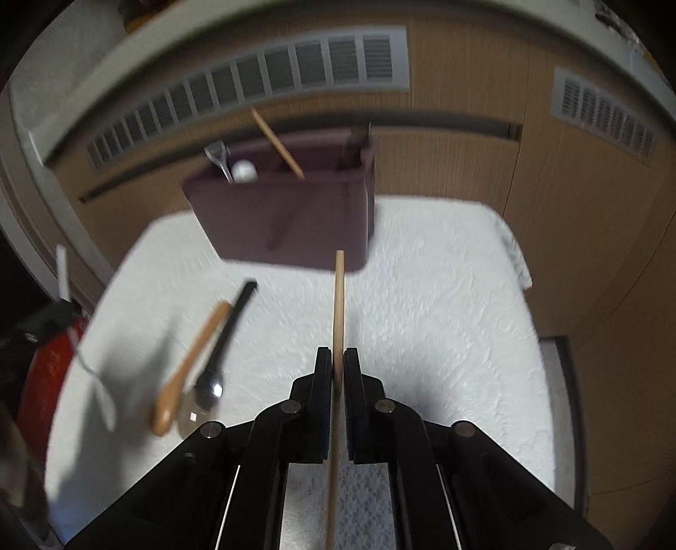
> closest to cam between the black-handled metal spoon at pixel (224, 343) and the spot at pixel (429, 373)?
The spot at pixel (429, 373)
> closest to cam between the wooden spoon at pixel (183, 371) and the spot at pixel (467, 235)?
The wooden spoon at pixel (183, 371)
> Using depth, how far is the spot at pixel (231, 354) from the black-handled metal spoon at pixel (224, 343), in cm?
~1.1 cm
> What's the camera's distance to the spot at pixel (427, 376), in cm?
~17.8 cm
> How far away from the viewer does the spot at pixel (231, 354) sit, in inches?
~8.2 in
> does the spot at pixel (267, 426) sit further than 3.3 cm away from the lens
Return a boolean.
True
